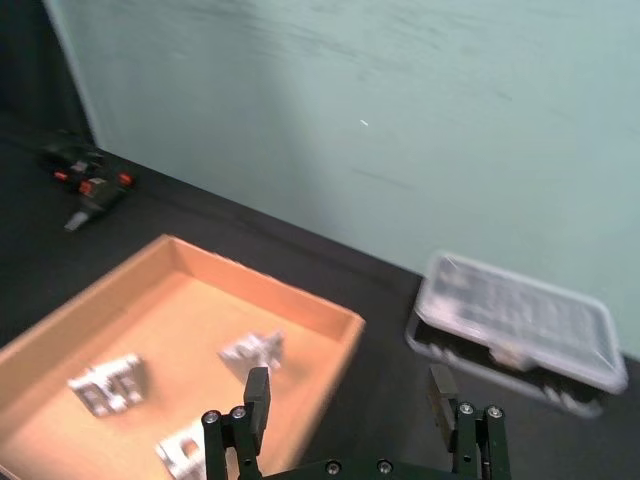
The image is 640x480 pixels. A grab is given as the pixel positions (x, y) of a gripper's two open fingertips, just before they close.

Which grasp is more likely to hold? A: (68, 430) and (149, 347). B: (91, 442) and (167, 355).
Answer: A

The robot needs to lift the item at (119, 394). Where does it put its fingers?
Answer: [[71, 396], [141, 384]]

